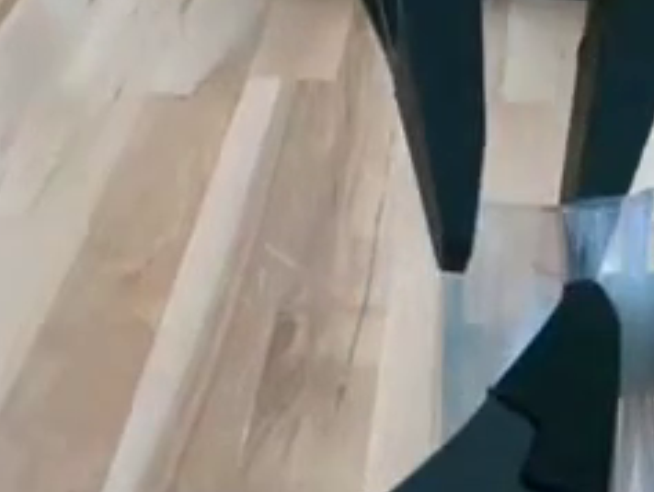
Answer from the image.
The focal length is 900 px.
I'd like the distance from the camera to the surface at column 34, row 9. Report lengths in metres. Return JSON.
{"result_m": 0.504}
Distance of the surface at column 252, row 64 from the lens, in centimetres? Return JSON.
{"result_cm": 47.1}
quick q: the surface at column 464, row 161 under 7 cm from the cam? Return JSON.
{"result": false}
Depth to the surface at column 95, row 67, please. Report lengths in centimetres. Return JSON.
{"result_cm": 47.4}
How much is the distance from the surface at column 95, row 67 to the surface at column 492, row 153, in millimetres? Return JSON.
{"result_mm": 203}
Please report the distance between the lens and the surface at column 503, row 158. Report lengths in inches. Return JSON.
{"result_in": 16.7}
